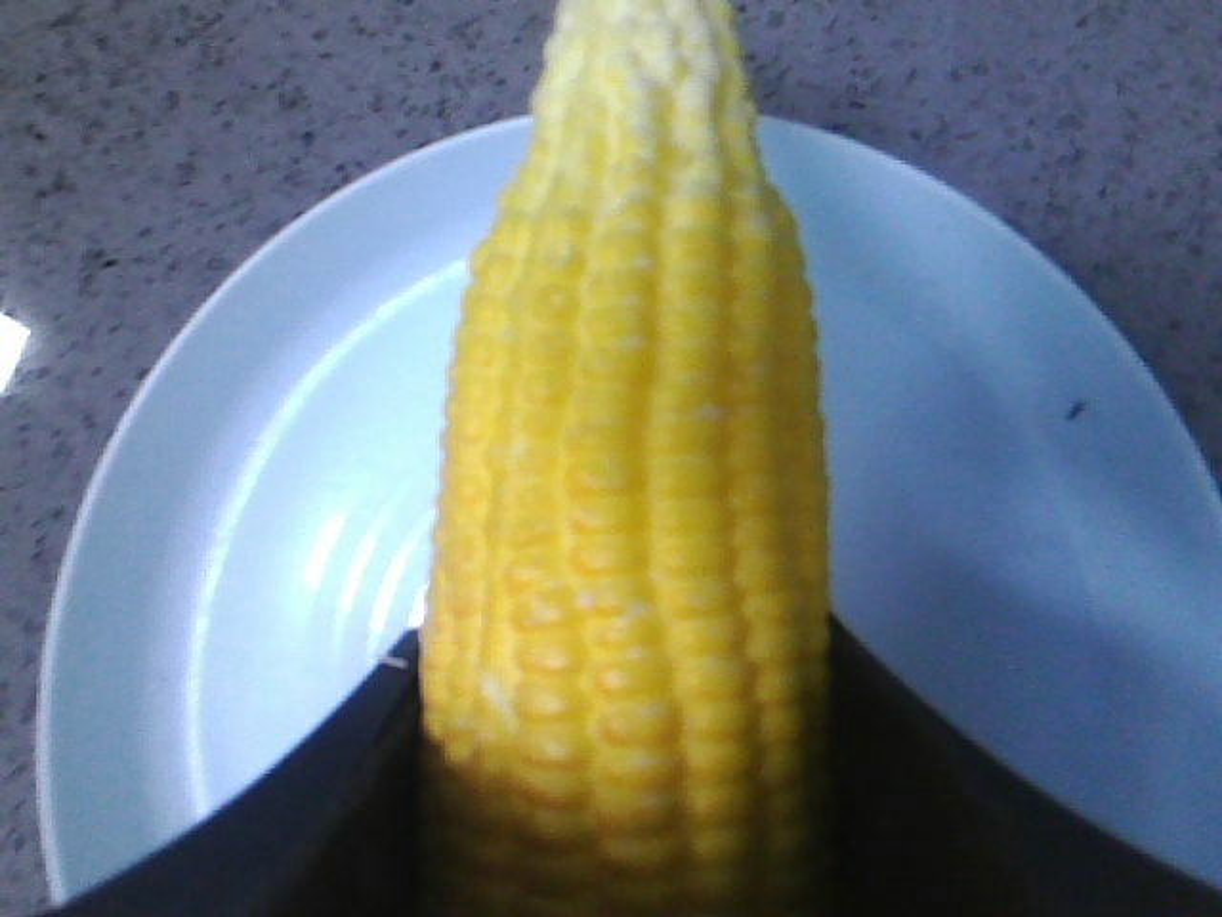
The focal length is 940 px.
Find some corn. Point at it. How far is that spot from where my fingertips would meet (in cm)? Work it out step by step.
Where the fingertips would meet: at (629, 694), depth ≈ 11.7 cm
Corn: at (625, 640), depth ≈ 8.1 cm
Ahead = object depth - fingertip depth = 8.1 - 11.7 = -3.6 cm
Right of the fingertips ≈ -0.1 cm
Down from the fingertips ≈ -1.4 cm
Total distance = √(ahead² + right² + down²) = √((-3.6)² + (-0.1)² + (-1.4)²) = 3.9 cm
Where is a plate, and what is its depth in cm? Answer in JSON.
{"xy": [1028, 514], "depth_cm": 15.1}
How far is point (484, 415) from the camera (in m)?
0.092
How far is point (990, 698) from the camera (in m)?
0.150
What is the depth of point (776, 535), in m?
0.088
